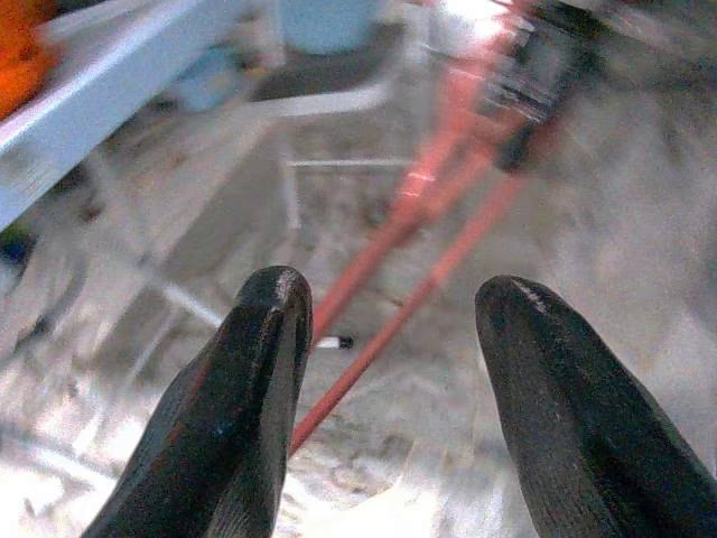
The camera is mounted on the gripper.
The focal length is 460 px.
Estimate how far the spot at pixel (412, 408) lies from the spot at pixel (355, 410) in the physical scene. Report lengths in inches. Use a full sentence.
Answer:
Going straight from the spot at pixel (355, 410) to the spot at pixel (412, 408) covers 4.6 inches.
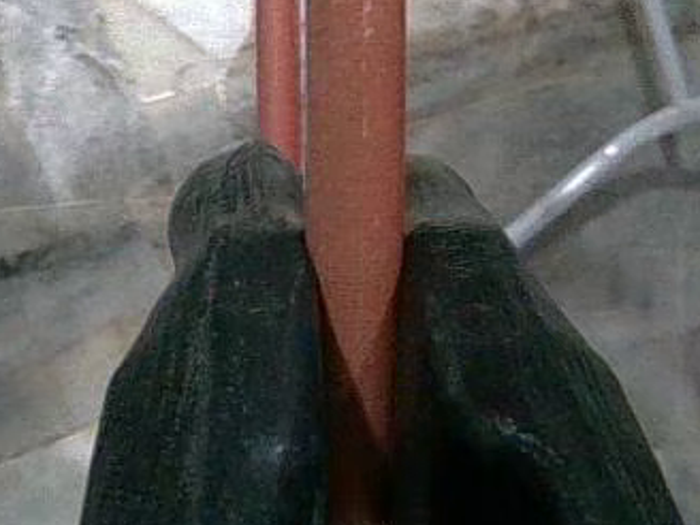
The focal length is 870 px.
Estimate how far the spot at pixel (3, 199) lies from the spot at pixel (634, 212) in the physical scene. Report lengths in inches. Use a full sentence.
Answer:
Going straight from the spot at pixel (634, 212) to the spot at pixel (3, 199) covers 25.2 inches.
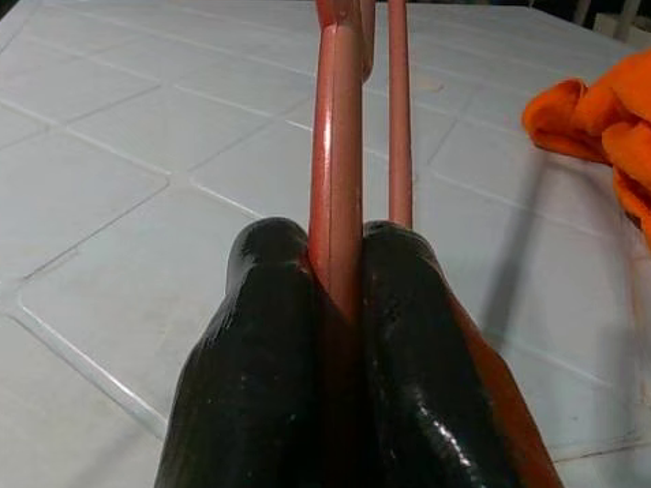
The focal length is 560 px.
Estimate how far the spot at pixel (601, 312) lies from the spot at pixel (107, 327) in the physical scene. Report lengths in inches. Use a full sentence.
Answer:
Going straight from the spot at pixel (107, 327) to the spot at pixel (601, 312) covers 7.6 inches.
